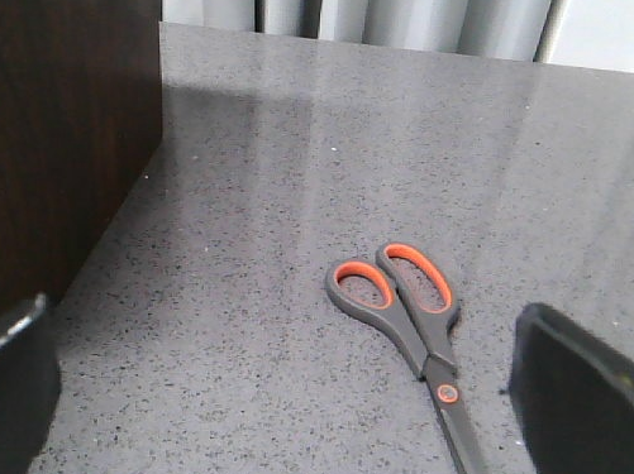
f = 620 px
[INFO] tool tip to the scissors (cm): 25.8
